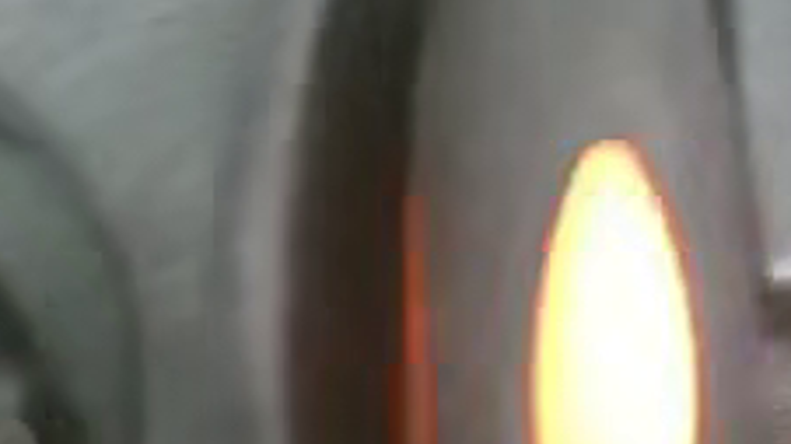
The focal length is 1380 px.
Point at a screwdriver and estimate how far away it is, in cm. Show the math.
Position in the image: (579, 246)
Edges: (414, 139), (736, 139)
Size in pixels = 736 − 414 = 322 px
True size ≈ 2.4 cm
Distance = focal length × true size ÷ size in pixels = 1380 × 2.4 ÷ 322 = 10.3 cm
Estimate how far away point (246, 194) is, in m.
0.105
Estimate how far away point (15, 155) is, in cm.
10.9
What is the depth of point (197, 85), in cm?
10.6
